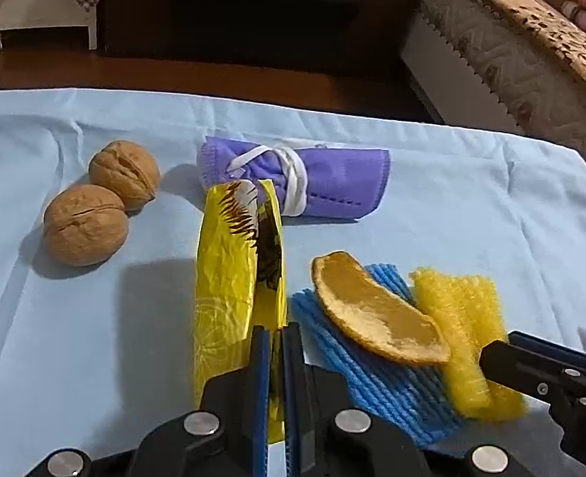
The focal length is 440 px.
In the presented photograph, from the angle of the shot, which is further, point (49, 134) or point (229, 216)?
point (49, 134)

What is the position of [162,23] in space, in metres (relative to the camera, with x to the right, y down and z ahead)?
(-0.375, -0.620, 1.119)

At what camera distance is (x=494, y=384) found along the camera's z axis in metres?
0.173

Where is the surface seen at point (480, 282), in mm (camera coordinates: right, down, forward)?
(99, 23, 215)

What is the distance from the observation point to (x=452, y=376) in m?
0.171

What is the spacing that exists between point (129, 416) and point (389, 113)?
125.0 cm

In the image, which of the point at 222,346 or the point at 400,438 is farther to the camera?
the point at 222,346

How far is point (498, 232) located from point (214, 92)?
1.038 metres

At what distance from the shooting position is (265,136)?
25.4cm

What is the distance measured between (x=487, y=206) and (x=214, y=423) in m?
0.255

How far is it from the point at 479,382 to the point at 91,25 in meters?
1.383

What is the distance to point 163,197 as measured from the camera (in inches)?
8.66

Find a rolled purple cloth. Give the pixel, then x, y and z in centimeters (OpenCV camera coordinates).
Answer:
[302, 175], at (0.5, -3.1, 21.7)

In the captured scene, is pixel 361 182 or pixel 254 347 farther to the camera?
pixel 361 182

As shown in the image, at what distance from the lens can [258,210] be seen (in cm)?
15.5

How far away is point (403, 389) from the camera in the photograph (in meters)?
0.173

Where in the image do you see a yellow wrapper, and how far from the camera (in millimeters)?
(235, 287), 139 millimeters

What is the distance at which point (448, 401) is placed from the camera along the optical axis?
0.564 feet

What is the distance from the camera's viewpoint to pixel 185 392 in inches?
6.37
